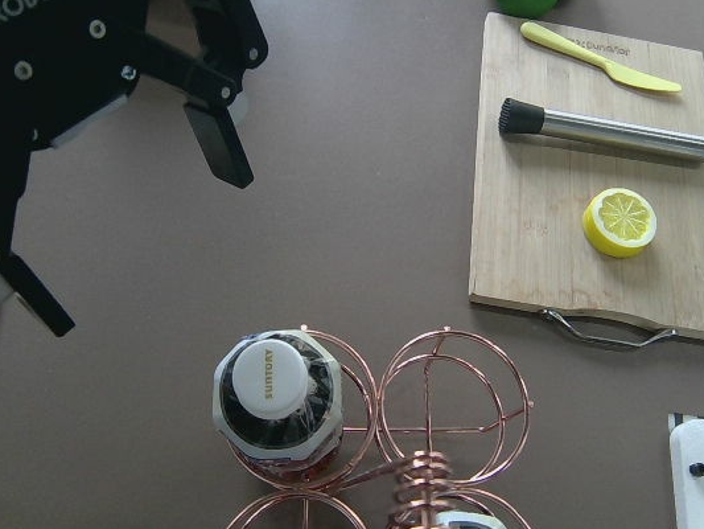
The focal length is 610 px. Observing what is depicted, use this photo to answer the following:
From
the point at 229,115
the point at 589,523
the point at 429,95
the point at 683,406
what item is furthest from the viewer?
the point at 429,95

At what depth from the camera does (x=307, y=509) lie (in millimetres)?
431

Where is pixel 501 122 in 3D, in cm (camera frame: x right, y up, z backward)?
(14.0, 13.3, -56.8)

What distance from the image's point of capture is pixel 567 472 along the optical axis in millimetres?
459

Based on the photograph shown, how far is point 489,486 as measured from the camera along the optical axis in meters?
0.451

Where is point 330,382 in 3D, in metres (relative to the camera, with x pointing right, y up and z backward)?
(-0.011, -0.060, -0.311)

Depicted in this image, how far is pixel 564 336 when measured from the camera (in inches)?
19.90

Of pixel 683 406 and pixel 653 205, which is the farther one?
pixel 653 205

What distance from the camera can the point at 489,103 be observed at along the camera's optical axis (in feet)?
1.944

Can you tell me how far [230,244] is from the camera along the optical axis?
51.6 centimetres

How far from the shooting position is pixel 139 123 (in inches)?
22.00

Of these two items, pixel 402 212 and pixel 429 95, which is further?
pixel 429 95

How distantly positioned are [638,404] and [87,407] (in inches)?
16.58

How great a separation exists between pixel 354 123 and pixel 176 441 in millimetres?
318

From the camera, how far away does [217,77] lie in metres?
0.238

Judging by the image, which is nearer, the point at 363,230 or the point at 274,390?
the point at 274,390

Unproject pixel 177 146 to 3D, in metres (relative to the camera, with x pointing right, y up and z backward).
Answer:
(-0.155, 0.106, -0.552)

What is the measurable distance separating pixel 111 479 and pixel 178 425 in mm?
55

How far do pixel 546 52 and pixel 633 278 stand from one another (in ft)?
0.855

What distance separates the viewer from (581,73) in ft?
2.037

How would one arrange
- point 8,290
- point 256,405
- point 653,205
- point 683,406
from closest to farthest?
point 8,290 → point 256,405 → point 683,406 → point 653,205

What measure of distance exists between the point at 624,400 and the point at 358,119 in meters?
0.338

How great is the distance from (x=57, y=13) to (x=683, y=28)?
2.319 feet
